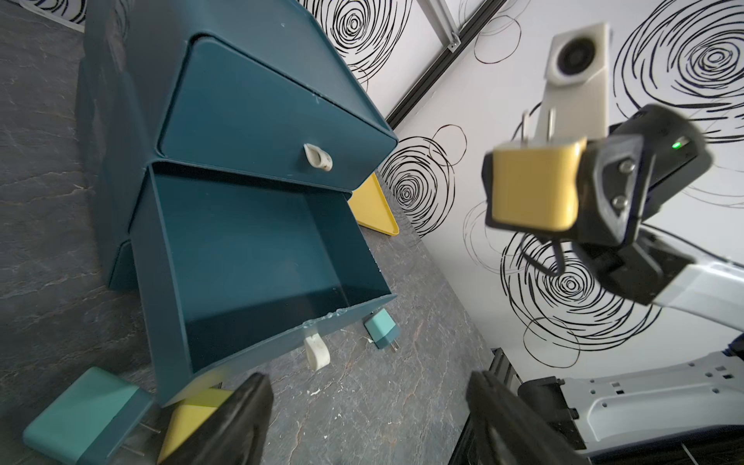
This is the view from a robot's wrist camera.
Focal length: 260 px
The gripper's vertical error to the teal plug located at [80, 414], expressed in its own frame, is 3.0 inches down.
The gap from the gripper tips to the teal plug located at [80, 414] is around 7.7 inches.
